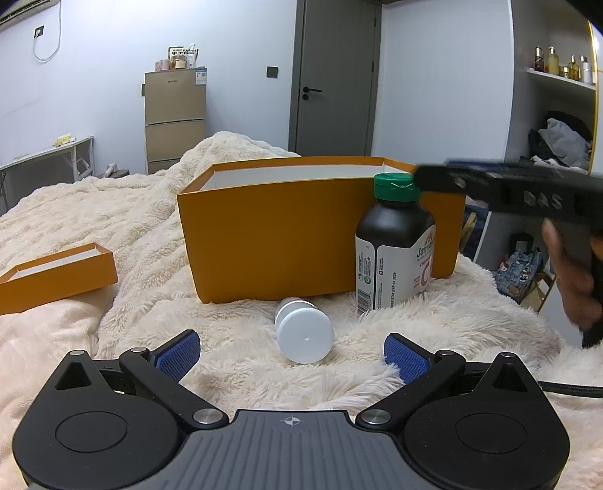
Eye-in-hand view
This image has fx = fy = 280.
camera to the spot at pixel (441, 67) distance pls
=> 1344 millimetres
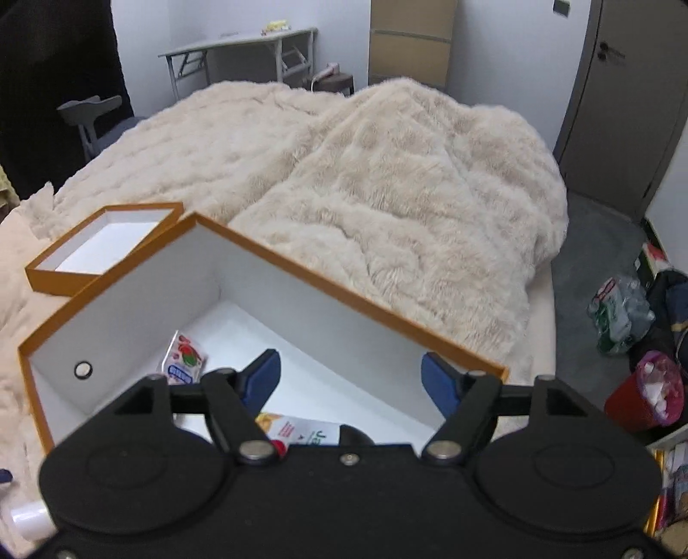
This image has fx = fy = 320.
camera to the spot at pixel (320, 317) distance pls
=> 245 millimetres
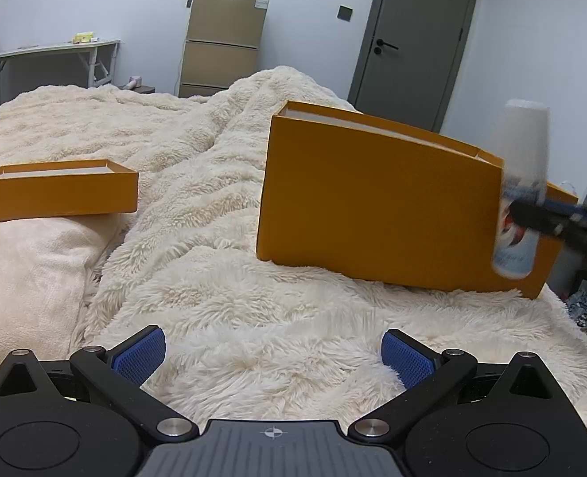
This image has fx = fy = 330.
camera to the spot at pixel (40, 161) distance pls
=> 525 millimetres
